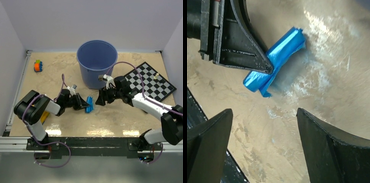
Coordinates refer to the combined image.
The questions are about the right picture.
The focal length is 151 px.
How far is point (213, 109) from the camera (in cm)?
34.2
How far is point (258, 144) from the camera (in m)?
0.282
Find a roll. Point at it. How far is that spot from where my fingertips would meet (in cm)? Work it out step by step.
Where the fingertips would meet: at (264, 111), depth ≈ 14.9 cm
Roll: at (274, 61), depth ≈ 22.0 cm
Forward = object depth − fingertip depth = 22.0 − 14.9 = 7.1 cm
Right of the fingertips ≈ 1.4 cm
Down from the fingertips ≈ -6.5 cm
Straight-line distance = √(forward² + right² + down²) = √(7.1² + 1.4² + (-6.5)²) = 9.7 cm
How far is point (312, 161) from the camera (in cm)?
10.2
